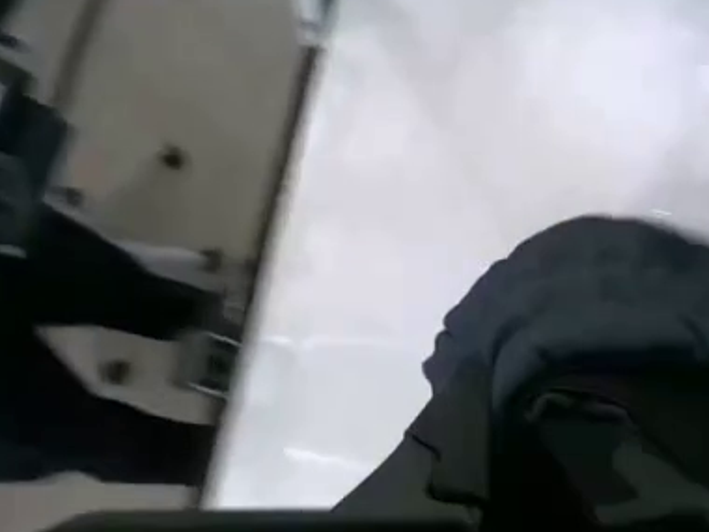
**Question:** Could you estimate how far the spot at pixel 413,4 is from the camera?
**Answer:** Approx. 56.5 cm.

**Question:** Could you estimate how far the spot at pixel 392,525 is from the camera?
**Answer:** Approx. 3.5 cm.

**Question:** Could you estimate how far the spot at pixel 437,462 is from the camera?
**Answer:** Approx. 6.6 cm.

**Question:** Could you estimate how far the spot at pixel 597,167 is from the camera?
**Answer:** Approx. 43.5 cm.

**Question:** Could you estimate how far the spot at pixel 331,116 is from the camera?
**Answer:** Approx. 56.1 cm.

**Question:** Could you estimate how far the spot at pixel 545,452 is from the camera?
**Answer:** Approx. 6.9 cm.

